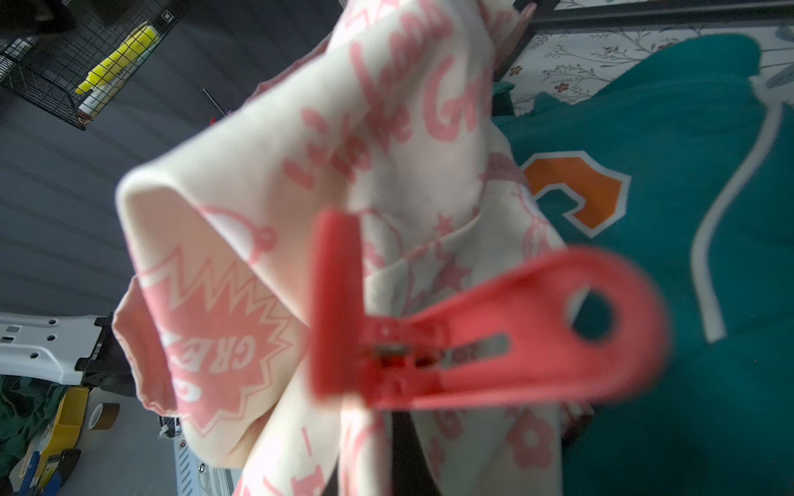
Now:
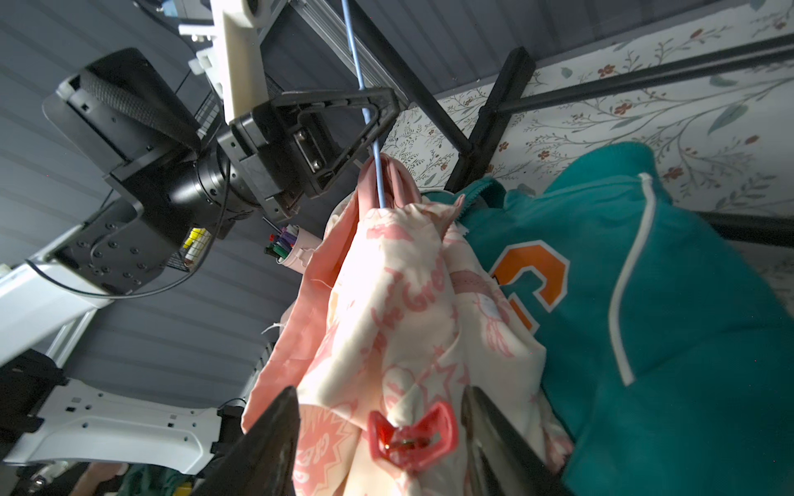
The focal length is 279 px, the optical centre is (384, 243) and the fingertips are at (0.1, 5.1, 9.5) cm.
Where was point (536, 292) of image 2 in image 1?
[569, 214]
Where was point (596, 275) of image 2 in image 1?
[677, 194]
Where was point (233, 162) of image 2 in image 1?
out of view
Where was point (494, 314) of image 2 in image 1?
[539, 215]
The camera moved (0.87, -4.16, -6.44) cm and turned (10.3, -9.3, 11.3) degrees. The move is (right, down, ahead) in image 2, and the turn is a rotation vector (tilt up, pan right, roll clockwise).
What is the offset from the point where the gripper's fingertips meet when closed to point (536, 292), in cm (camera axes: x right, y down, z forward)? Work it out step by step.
Same point in image 1: (569, 214)
Lens distortion: small
With the camera's turn undone = (569, 214) rotated by (-10.3, 9.3, -11.3) degrees = (633, 219)
Disparity in x = 633 - 536 = 97 px
Pixels from centre = 633 - 384 = 249 px
Depth = (focal length × move right - pixels from centre × move ahead) / disparity = (279 × 0.87 - 249 × (-6.44)) / 97 = (242.73 - (-1603.56)) / 97 = 1846.29 / 97 = 19.0 cm
Right of the camera ≈ 10.4 cm
Down from the camera ≈ 3.1 cm
From the fingertips = (right, down, depth) - fingertips = (10.4, 3.1, 19.0) - (0.1, 5.1, 9.5) = (10.3, -2.0, 9.5) cm
Would closing now pinch that exact spot? no
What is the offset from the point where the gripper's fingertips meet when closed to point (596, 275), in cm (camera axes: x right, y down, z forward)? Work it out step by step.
Same point in image 1: (677, 194)
Lens distortion: small
With the camera's turn undone = (677, 194) rotated by (-10.3, 9.3, -11.3) degrees = (763, 169)
Disparity in x = 763 - 596 = 167 px
Pixels from centre = 763 - 384 = 379 px
Depth = (focal length × move right - pixels from centre × move ahead) / disparity = (279 × 0.87 - 379 × (-6.44)) / 167 = (242.73 - (-2440.76)) / 167 = 2683.49 / 167 = 16.1 cm
Right of the camera = (x - centre x) × depth / focal length = (596 - 384) × 16.1 / 279 = 12.2 cm
Down from the camera = (y - centre y) × depth / focal length = (275 - 243) × 16.1 / 279 = 1.8 cm
From the fingertips = (right, down, depth) - fingertips = (12.2, 1.8, 16.1) - (0.1, 5.1, 9.5) = (12.1, -3.3, 6.6) cm
Would closing now pinch that exact spot? no
